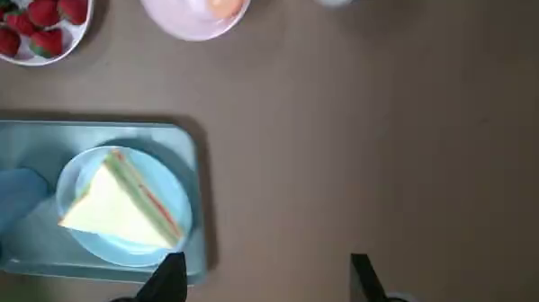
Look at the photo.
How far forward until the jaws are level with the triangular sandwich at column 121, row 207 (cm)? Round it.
27 centimeters more.
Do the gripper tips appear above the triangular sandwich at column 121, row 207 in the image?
No.
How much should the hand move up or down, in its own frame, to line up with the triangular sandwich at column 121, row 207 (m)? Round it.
Go 0.06 meters down.
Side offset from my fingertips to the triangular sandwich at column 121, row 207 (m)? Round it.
0.20 meters left.
